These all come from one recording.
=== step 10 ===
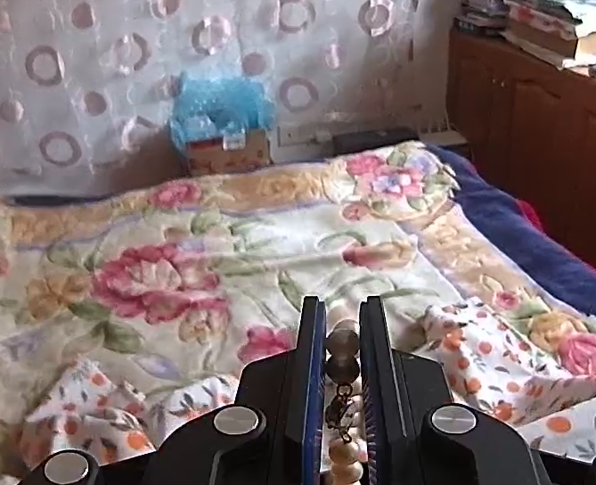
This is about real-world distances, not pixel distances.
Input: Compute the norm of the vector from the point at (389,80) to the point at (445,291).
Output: 1.3 meters
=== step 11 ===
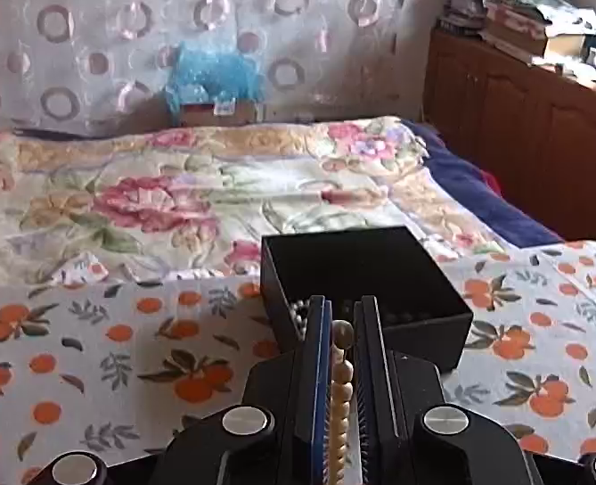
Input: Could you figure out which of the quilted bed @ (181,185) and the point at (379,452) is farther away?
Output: The quilted bed @ (181,185)
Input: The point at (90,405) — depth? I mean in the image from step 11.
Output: 0.3 meters
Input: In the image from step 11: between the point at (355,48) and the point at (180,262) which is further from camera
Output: The point at (355,48)
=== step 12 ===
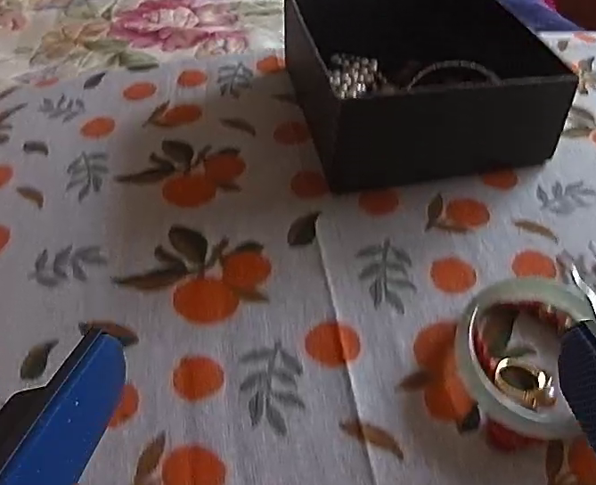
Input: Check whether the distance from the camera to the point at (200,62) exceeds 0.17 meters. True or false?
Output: True
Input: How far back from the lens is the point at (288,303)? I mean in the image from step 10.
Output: 1.0 meters
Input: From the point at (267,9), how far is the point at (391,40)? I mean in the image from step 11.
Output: 0.6 meters
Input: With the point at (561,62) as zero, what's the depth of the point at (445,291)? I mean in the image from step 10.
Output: -0.5 meters
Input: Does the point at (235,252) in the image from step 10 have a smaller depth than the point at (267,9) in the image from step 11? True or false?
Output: True
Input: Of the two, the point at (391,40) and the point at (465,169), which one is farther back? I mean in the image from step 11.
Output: The point at (391,40)
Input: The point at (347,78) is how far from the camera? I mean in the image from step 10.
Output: 2.1 meters
